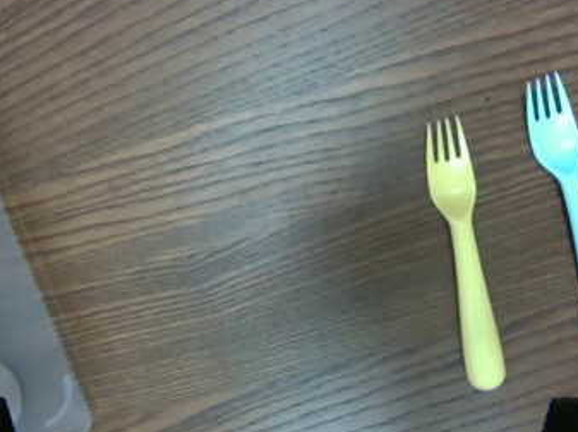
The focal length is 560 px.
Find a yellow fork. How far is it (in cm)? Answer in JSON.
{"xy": [450, 170], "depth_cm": 30.9}
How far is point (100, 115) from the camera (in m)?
0.337
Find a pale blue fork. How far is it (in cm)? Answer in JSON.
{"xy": [553, 124], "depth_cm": 29.9}
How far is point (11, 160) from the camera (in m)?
0.348
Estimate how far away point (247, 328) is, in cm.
34.6
